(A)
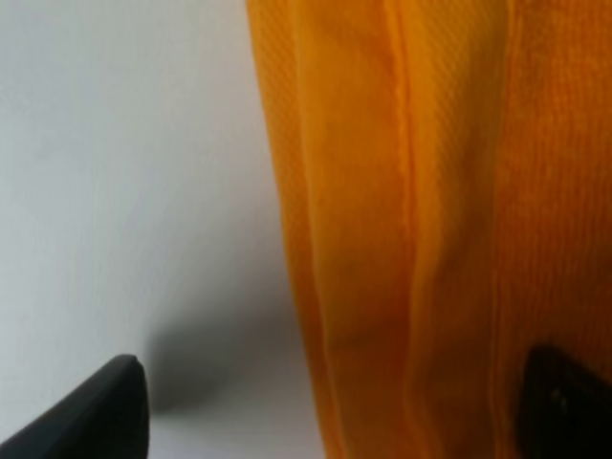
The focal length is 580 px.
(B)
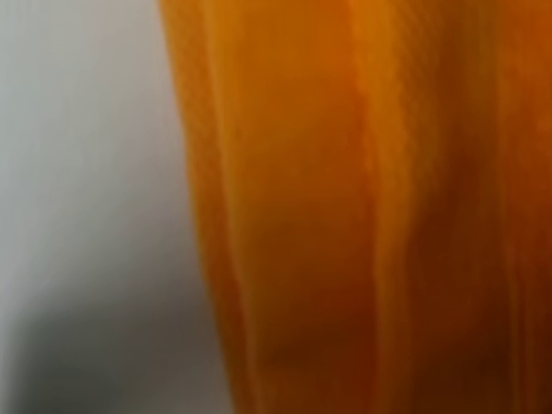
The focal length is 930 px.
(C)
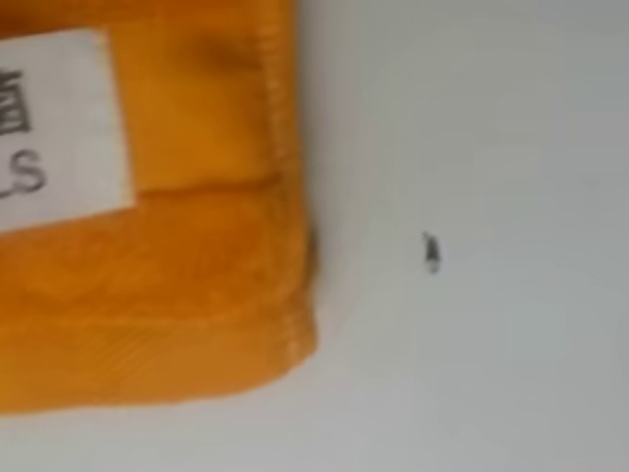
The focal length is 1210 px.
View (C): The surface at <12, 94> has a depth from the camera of 179 mm.
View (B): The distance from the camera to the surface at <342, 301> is 117 mm.
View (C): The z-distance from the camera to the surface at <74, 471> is 210 mm.
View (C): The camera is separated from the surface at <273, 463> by 210 mm.
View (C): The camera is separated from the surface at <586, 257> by 204 mm.
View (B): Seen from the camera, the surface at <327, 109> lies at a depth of 112 mm.
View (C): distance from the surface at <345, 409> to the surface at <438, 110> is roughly 54 mm
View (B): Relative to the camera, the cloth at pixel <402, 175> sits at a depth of 110 mm.
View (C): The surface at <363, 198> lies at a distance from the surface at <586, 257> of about 39 mm.
